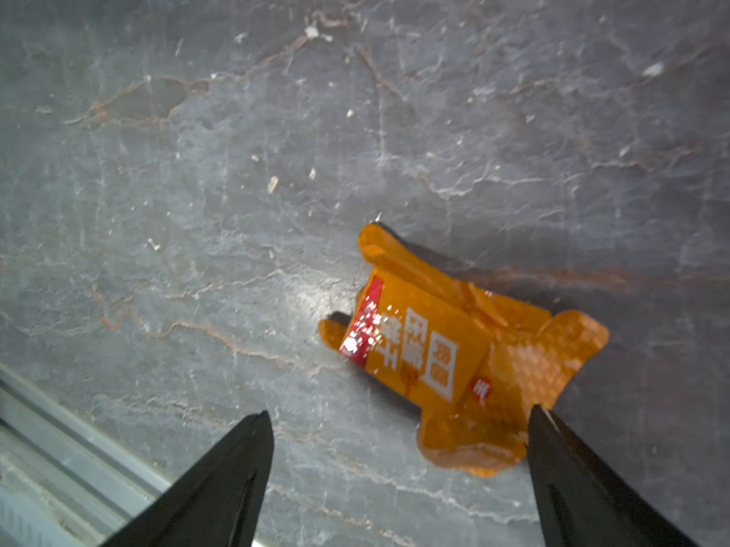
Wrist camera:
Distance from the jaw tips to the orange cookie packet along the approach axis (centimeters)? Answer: approximately 1.2 cm
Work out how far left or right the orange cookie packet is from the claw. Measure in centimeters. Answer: 2.6 cm to the right
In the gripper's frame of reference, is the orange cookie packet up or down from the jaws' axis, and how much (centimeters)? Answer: 2.1 cm up
